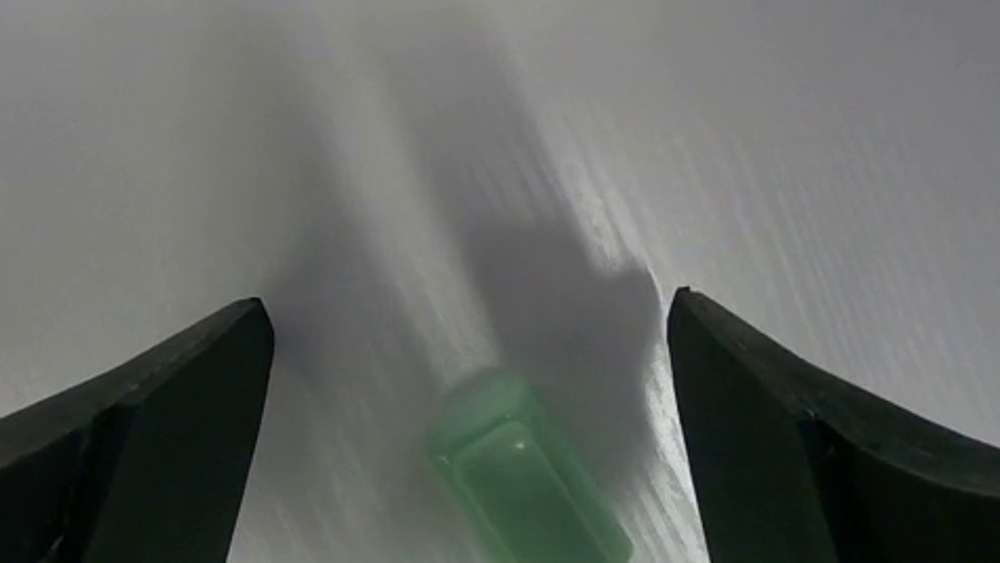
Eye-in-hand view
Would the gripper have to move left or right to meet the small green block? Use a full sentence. Measured against the claw, the small green block lies right.
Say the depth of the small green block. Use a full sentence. The estimated depth of the small green block from the camera is 14.1 centimeters.
